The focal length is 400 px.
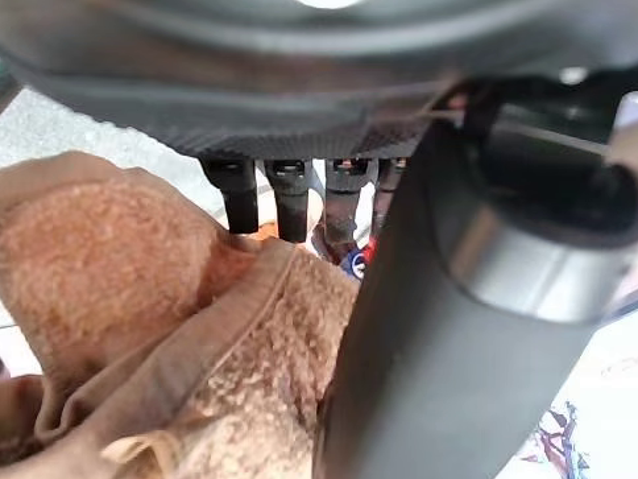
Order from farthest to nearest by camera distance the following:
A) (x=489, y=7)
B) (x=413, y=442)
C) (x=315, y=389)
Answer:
1. (x=315, y=389)
2. (x=413, y=442)
3. (x=489, y=7)

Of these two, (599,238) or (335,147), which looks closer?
(599,238)

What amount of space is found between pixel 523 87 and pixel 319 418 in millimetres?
80

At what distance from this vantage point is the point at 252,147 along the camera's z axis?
0.09 metres

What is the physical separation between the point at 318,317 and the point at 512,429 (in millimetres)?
54

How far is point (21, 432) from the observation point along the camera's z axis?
0.304ft

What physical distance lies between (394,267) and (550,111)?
0.097 ft

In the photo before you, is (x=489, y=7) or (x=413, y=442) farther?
(x=413, y=442)

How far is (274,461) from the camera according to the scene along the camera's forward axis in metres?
0.10

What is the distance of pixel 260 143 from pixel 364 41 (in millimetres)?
39

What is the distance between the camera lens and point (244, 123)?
0.218 feet

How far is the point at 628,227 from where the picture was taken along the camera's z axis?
51 millimetres

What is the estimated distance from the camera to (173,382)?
88mm

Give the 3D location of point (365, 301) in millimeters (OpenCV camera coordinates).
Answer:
(8, 11, 70)

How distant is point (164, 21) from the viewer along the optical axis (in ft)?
0.17

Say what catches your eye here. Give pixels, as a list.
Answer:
- cloth (120, 319)

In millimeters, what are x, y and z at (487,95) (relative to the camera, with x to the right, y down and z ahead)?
(23, -20, 55)

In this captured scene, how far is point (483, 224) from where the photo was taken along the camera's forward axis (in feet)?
0.17
